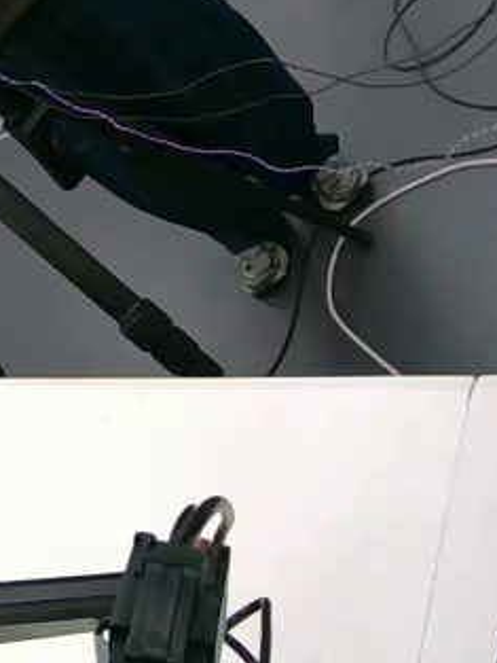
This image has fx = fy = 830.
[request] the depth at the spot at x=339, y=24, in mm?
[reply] ~2222 mm
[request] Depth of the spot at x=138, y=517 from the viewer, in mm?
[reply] ~586 mm
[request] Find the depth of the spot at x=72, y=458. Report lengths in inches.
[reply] ~26.0 in
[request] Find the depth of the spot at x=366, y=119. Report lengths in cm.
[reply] ~191.4 cm
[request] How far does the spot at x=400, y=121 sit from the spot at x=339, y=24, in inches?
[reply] ~21.1 in
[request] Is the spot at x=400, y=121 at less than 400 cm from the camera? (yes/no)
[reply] yes
